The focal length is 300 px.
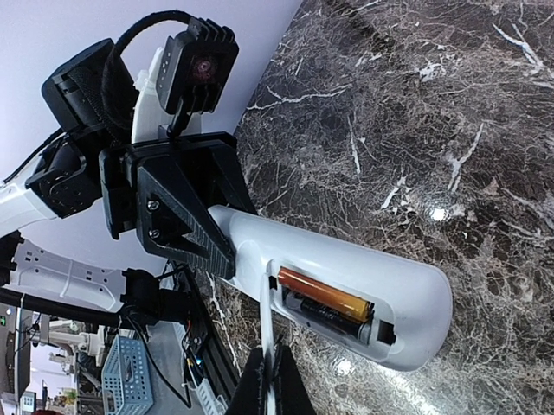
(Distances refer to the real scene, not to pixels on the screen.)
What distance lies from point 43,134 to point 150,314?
1.370ft

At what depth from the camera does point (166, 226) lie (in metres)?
0.171

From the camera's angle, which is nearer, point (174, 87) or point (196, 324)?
point (174, 87)

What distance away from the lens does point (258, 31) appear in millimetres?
576

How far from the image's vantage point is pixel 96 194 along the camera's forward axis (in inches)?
9.47

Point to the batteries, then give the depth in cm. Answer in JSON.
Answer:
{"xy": [325, 296], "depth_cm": 10.6}

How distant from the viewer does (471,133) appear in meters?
0.216

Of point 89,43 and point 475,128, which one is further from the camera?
point 89,43

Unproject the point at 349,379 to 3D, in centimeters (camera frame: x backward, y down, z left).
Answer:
(-24.7, 16.5, -7.8)

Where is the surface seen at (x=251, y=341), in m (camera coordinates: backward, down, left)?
(-0.378, 0.182, 0.024)

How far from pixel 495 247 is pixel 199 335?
0.461m

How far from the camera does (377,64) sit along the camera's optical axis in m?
0.330

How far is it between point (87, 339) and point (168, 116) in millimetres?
1374

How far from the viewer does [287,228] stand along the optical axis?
5.22 inches

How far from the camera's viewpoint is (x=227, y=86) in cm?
60.2

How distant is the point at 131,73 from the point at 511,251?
647 mm

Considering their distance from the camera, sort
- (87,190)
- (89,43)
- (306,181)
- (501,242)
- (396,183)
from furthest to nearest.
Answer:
1. (89,43)
2. (306,181)
3. (396,183)
4. (87,190)
5. (501,242)

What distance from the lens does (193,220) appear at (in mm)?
147
